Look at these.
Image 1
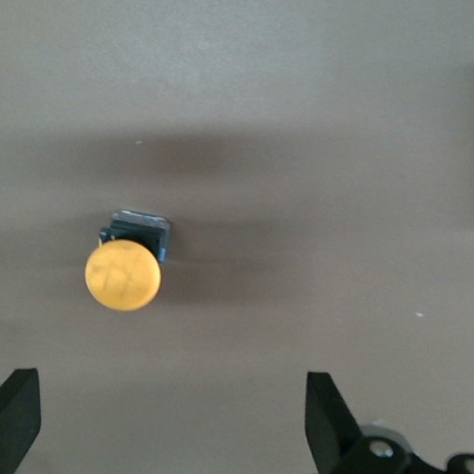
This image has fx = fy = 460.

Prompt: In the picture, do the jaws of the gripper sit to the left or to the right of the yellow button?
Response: Right.

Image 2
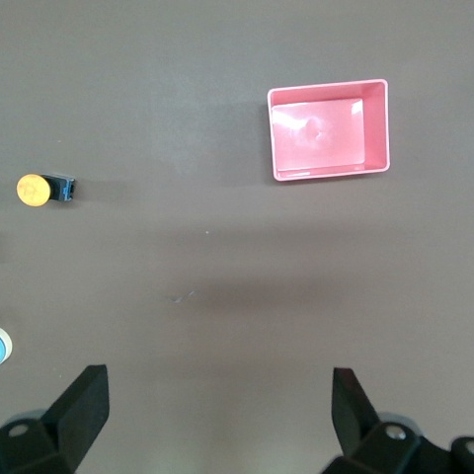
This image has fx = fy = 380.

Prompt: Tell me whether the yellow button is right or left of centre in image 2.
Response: Left.

